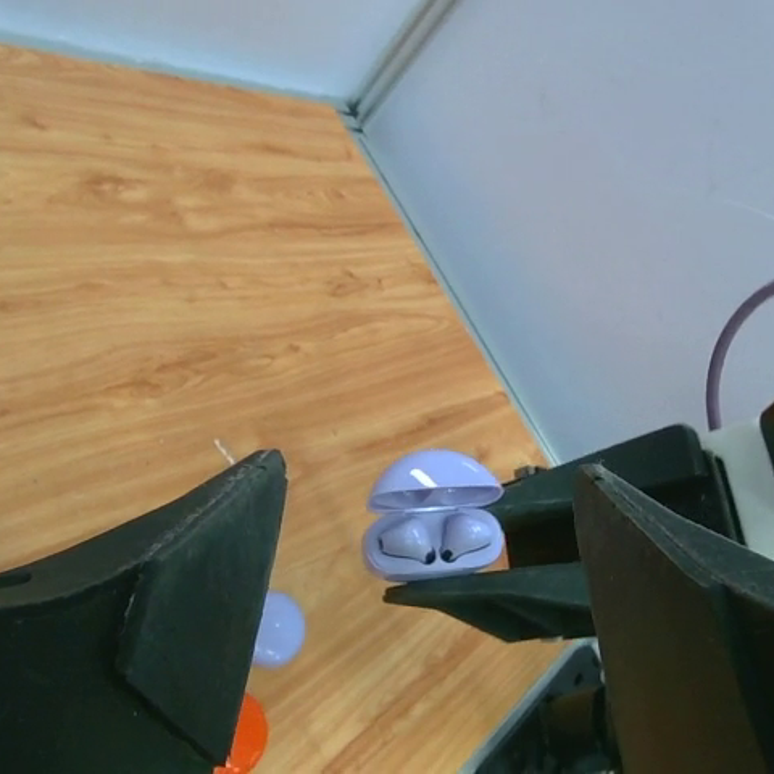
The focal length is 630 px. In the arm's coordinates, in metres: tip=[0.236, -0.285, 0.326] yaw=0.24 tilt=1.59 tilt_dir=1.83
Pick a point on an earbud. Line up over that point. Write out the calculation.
Earbud: at (405, 540)
Spot straight below the gripper: (73, 724)
Error right in the picture ~ 0.033 m
Error up in the picture ~ 0.016 m
Picture right, in the arm's axes = (cos(yaw), sin(yaw)) = (cos(0.24), sin(0.24)) = (0.971, 0.238)
Picture up, in the arm's axes = (-sin(yaw), cos(yaw)) = (-0.238, 0.971)
Move = error right * picture right + error up * picture up = 0.033 * (0.971, 0.238) + 0.016 * (-0.238, 0.971) = (0.028, 0.023) m
Goal = tip + move = (0.236, -0.285) + (0.028, 0.023) = (0.264, -0.262) m
Length of the move = sqrt(0.028**2 + 0.023**2) = 0.036 m
Already lined up (within 0.02 m)? 0.036 >= 0.02, so no
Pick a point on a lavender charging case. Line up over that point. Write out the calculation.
Lavender charging case: at (429, 484)
Spot straight below the gripper: (73, 724)
Error right in the picture ~ 0.031 m
Error up in the picture ~ 0.029 m
Picture right, in the arm's axes = (cos(yaw), sin(yaw)) = (cos(0.24), sin(0.24)) = (0.971, 0.238)
Picture up, in the arm's axes = (-sin(yaw), cos(yaw)) = (-0.238, 0.971)
Move = error right * picture right + error up * picture up = 0.031 * (0.971, 0.238) + 0.029 * (-0.238, 0.971) = (0.023, 0.036) m
Goal = tip + move = (0.236, -0.285) + (0.023, 0.036) = (0.259, -0.249) m
Length of the move = sqrt(0.023**2 + 0.036**2) = 0.043 m
Already lined up (within 0.02 m)? 0.043 >= 0.02, so no
